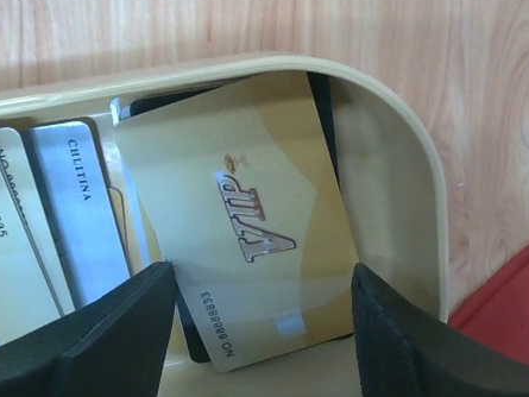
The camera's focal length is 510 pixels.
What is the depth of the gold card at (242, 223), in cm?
14.6
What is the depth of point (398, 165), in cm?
15.4
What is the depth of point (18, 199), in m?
0.14
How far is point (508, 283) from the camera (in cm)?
17.6
